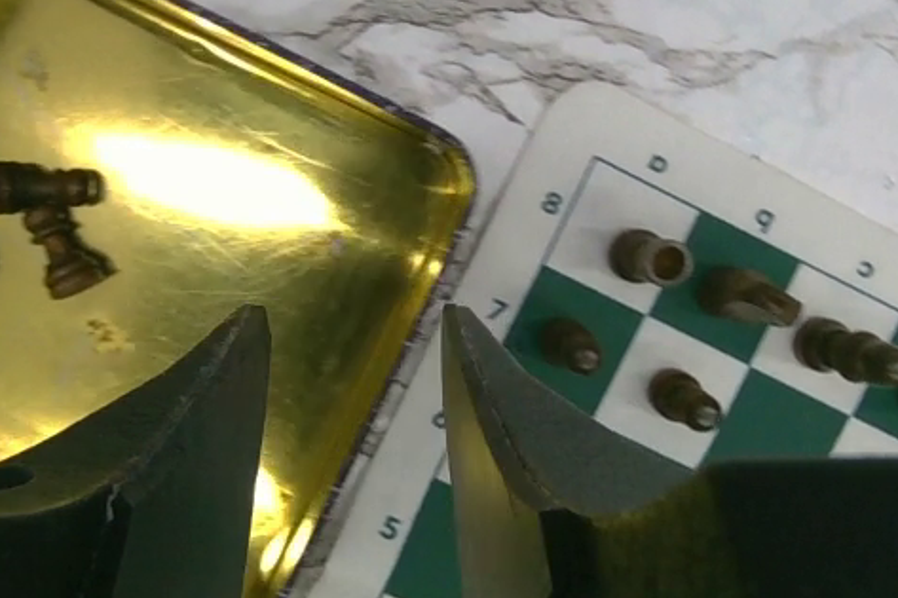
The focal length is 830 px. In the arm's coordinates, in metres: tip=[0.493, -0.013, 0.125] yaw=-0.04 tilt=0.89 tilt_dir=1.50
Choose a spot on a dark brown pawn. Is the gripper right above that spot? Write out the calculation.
Dark brown pawn: pixel (25, 185)
Spot straight below the gripper: (351, 287)
Gap right in the image: about -0.092 m
Gap up in the image: about 0.029 m
Image right, in the arm's axes = (cos(yaw), sin(yaw)) = (cos(-0.04), sin(-0.04)) = (0.999, -0.040)
Image up, in the arm's axes = (-sin(yaw), cos(yaw)) = (0.040, 0.999)
Move = gap right * image right + gap up * image up = -0.092 * (0.999, -0.040) + 0.029 * (0.040, 0.999) = (-0.091, 0.033) m
New position = tip + move = (0.493, -0.013) + (-0.091, 0.033) = (0.402, 0.020) m
Distance to move = sqrt((-0.091)^2 + 0.033^2) = 0.097 m
Lined up (within 0.02 m)? 0.097 >= 0.02, so no
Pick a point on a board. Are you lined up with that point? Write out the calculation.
Board: pixel (617, 169)
Spot straight below the gripper: (351, 287)
Gap right in the image: about 0.082 m
Gap up in the image: about 0.035 m
Image right, in the arm's axes = (cos(yaw), sin(yaw)) = (cos(-0.04), sin(-0.04)) = (0.999, -0.040)
Image up, in the arm's axes = (-sin(yaw), cos(yaw)) = (0.040, 0.999)
Move = gap right * image right + gap up * image up = 0.082 * (0.999, -0.040) + 0.035 * (0.040, 0.999) = (0.083, 0.032) m
New position = tip + move = (0.493, -0.013) + (0.083, 0.032) = (0.576, 0.019) m
Distance to move = sqrt(0.083^2 + 0.032^2) = 0.089 m
Lined up (within 0.02 m)? 0.089 >= 0.02, so no
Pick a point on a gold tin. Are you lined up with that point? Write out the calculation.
Gold tin: pixel (287, 200)
Spot straight below the gripper: (351, 287)
Gap right in the image: about -0.019 m
Gap up in the image: about 0.026 m
Image right, in the arm's axes = (cos(yaw), sin(yaw)) = (cos(-0.04), sin(-0.04)) = (0.999, -0.040)
Image up, in the arm's axes = (-sin(yaw), cos(yaw)) = (0.040, 0.999)
Move = gap right * image right + gap up * image up = -0.019 * (0.999, -0.040) + 0.026 * (0.040, 0.999) = (-0.018, 0.027) m
New position = tip + move = (0.493, -0.013) + (-0.018, 0.027) = (0.475, 0.014) m
Distance to move = sqrt((-0.018)^2 + 0.027^2) = 0.032 m
Lined up (within 0.02 m)? 0.032 >= 0.02, so no
